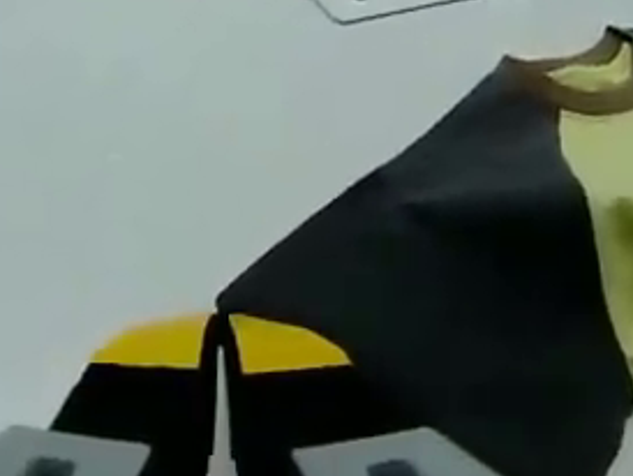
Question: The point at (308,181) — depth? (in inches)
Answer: 8.7

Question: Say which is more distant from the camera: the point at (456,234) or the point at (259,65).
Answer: point at (259,65)

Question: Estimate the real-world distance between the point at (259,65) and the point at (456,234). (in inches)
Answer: 6.4

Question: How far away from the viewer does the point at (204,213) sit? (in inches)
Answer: 8.2

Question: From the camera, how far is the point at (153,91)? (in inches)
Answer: 10.3

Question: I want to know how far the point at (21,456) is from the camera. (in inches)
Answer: 2.3

